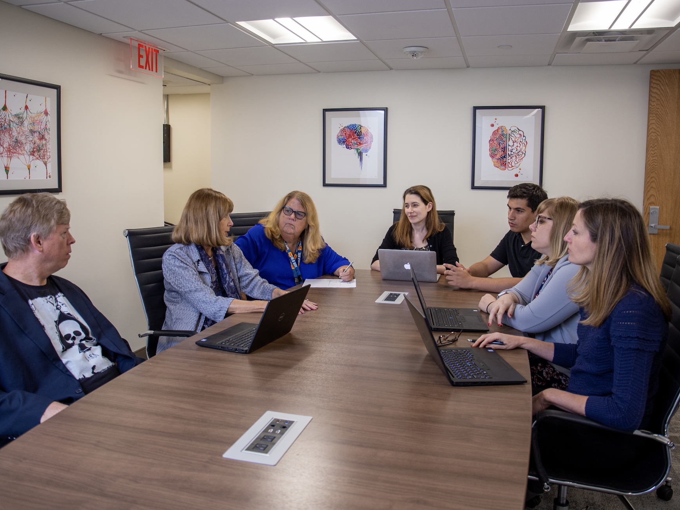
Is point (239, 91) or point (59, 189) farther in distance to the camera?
point (239, 91)

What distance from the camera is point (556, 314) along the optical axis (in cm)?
202

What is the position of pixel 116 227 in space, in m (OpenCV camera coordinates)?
(-1.63, -0.20, 3.83)

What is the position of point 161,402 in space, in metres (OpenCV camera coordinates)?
(-0.48, 0.39, 1.41)

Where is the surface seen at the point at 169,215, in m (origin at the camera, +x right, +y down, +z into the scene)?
(-2.08, -0.48, 6.45)

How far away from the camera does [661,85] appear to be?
4210 millimetres

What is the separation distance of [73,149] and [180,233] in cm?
145

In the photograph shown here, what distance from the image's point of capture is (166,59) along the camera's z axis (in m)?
4.32

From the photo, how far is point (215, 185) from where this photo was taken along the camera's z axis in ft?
17.7

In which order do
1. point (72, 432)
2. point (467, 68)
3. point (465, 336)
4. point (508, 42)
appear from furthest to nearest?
point (467, 68) → point (508, 42) → point (465, 336) → point (72, 432)

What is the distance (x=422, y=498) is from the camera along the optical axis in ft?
3.23

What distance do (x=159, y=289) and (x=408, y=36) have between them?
2.32 metres

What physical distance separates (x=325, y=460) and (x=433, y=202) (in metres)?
2.77

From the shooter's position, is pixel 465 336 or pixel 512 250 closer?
pixel 465 336

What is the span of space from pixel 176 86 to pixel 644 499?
5369 mm

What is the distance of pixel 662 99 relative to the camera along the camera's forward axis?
13.9ft

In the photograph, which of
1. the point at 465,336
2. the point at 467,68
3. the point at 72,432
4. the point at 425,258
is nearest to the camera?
the point at 72,432

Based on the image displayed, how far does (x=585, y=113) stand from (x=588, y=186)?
618 mm

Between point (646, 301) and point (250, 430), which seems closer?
point (250, 430)

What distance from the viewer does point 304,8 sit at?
300 cm

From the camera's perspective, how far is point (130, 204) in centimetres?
397

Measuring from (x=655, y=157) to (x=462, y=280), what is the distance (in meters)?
2.47

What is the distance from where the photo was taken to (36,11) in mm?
3079
